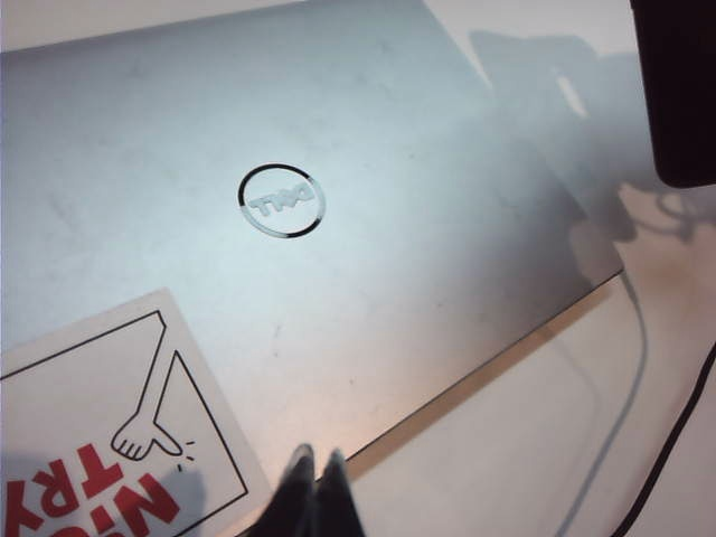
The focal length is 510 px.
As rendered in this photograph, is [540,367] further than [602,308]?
No

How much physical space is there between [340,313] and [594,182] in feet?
0.71

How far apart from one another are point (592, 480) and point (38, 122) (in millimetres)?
301

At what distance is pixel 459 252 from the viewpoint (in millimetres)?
259

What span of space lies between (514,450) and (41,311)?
0.21m

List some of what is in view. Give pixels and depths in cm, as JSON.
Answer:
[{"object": "sticker", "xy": [101, 431], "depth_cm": 17.7}]

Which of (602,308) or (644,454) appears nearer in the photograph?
(644,454)

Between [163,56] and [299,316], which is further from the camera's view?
[163,56]

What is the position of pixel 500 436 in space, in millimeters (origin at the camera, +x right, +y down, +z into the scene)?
(64, 80, 244)

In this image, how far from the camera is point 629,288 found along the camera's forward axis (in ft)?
1.02

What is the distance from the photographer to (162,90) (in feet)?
0.80

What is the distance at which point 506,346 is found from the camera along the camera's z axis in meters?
0.24

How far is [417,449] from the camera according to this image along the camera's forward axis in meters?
0.23

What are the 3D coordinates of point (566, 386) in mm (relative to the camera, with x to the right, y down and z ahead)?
(104, 61, 268)

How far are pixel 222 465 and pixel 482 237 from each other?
0.544ft

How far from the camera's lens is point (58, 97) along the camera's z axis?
0.22 meters

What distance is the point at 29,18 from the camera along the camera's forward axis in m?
0.26

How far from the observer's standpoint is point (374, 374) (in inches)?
8.56
